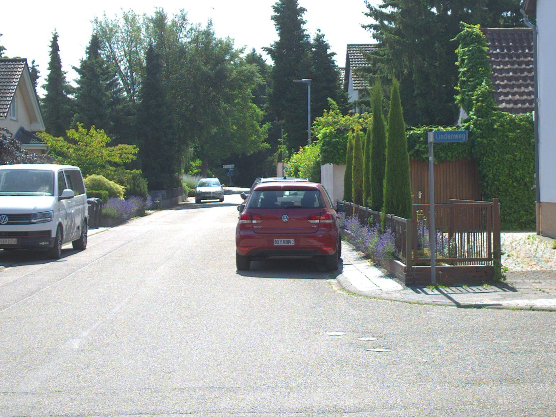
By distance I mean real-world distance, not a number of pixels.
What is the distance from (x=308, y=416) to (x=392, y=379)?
1.50 m

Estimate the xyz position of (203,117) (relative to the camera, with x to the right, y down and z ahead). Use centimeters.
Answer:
(-431, -521, 6884)

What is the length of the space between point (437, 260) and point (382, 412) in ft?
31.4

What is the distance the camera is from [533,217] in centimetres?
3104

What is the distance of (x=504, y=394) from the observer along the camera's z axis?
8449 millimetres

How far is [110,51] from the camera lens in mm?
64339

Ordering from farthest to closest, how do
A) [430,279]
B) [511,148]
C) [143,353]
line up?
[511,148]
[430,279]
[143,353]

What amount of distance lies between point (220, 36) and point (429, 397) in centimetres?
6268

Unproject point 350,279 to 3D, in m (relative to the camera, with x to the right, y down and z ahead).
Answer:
(1.12, 1.10, 18.45)

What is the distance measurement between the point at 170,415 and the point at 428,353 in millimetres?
3369

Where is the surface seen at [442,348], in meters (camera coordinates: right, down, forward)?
(1.50, 1.27, 10.87)

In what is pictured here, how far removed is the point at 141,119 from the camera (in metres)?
64.0

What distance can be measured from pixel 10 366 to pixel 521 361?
4.31 m

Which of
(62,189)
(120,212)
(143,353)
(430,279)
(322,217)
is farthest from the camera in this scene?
(120,212)

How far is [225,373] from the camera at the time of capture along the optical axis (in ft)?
31.3

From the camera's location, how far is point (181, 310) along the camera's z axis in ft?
46.2

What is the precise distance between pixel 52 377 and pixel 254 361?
177 cm

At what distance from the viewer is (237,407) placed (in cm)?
802

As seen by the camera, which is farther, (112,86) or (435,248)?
(112,86)

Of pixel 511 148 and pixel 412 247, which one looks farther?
pixel 511 148

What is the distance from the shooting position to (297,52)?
7088cm

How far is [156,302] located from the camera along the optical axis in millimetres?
14960

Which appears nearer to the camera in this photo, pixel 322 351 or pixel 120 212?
pixel 322 351
